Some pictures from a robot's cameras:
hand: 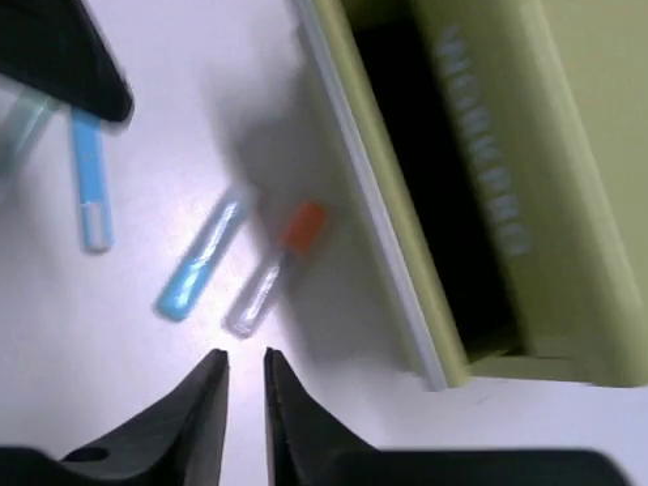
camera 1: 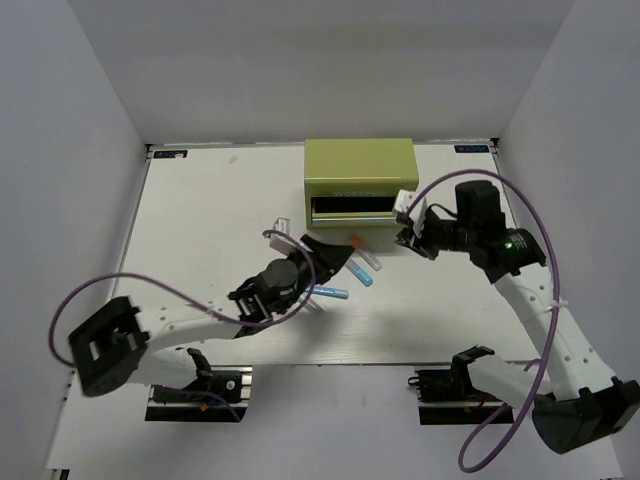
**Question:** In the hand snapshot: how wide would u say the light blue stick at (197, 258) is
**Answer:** 2.6cm.

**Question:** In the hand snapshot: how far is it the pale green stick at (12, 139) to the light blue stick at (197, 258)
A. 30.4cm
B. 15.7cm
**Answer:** B. 15.7cm

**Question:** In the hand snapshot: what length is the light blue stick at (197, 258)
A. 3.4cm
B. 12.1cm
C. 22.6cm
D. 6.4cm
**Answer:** B. 12.1cm

